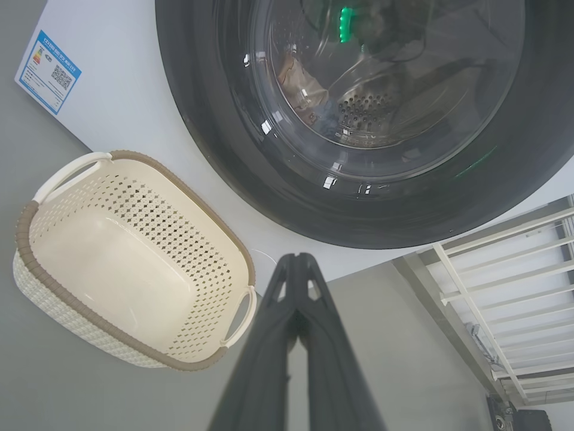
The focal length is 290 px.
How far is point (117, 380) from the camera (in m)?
0.405
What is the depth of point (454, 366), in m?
1.863
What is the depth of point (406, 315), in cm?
149.7
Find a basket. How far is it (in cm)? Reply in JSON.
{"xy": [134, 270], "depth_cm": 49.7}
